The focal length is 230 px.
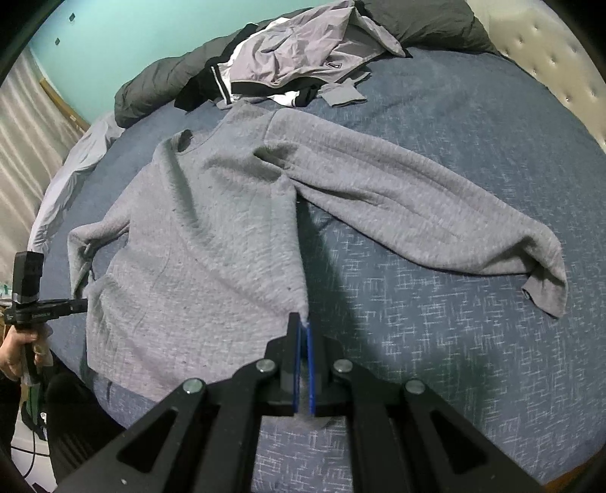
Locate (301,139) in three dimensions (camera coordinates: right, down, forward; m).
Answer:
(0.001, -0.172, 0.306)

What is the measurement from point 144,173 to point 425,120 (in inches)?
22.92

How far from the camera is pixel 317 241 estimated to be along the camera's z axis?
259 mm

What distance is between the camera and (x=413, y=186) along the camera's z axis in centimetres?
25.1

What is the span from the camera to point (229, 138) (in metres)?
0.348

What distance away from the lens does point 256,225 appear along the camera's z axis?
10.30 inches

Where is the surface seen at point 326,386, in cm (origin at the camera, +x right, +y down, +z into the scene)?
(0.9, 4.6, 7.4)

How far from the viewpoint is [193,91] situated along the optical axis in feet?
1.846

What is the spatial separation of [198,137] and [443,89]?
56.9 cm

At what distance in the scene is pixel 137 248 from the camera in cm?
32.5

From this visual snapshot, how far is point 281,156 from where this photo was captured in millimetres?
294

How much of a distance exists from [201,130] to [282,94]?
0.221 meters

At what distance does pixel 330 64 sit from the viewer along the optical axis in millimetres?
451

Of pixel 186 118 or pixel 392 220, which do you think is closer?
pixel 392 220

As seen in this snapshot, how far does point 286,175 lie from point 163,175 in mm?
240

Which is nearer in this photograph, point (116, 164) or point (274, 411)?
point (274, 411)

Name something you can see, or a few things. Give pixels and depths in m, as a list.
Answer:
- blue bed (474, 341): 0.150 m

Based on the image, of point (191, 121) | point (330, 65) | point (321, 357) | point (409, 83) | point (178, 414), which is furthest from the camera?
point (191, 121)
